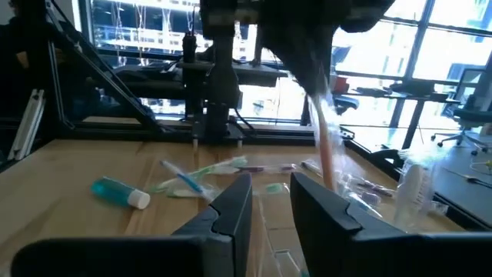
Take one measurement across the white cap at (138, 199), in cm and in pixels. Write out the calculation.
Physical size ≈ 2.9 cm
Opposite edges: (128, 195), (148, 203)
Size in pixels = √((148 − 128)² + (203 − 195)²) = 22 px
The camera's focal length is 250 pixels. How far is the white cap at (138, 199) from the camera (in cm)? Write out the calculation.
Distance = focal length × physical size / size in pixels = 250 × 2.9 / 22 = 33.0 cm
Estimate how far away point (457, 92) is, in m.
3.50
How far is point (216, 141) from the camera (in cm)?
61.0
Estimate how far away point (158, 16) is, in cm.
312.1
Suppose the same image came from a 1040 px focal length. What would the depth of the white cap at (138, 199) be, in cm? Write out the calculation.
Distance = focal length × physical size / size in pixels = 1040 × 2.9 / 22 = 137.1 cm
